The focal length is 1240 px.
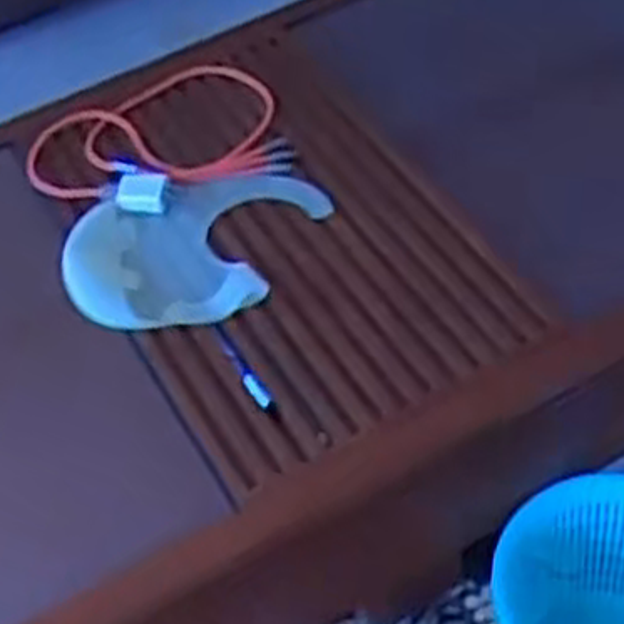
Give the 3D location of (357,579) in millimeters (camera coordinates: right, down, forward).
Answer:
(46, 274, 1286)

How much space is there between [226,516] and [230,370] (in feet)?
0.483

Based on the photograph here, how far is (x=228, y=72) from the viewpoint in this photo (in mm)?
1532

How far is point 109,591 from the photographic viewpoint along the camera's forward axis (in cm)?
109.7

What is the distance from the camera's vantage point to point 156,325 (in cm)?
127.9

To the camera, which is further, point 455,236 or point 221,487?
point 455,236

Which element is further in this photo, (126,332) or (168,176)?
(168,176)

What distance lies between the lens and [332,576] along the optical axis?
126.5 centimetres

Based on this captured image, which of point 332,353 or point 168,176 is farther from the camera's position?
point 168,176

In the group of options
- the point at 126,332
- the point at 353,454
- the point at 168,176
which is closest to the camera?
the point at 353,454

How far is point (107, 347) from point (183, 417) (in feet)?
0.420

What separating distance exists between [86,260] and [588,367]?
0.532 m

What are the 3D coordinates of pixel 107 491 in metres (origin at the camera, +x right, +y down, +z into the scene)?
(-0.202, 0.177, 1.238)

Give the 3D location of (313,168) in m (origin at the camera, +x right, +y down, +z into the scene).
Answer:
(0.002, -0.162, 1.394)

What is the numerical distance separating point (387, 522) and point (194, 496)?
7.83 inches

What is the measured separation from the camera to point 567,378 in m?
1.168

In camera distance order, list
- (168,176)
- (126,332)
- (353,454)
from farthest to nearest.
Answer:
1. (168,176)
2. (126,332)
3. (353,454)

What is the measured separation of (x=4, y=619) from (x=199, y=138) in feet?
1.977

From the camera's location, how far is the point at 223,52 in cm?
152.6

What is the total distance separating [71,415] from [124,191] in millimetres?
264

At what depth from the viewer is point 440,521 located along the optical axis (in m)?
1.270

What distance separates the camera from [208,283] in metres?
1.298

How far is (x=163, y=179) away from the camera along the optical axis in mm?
1407
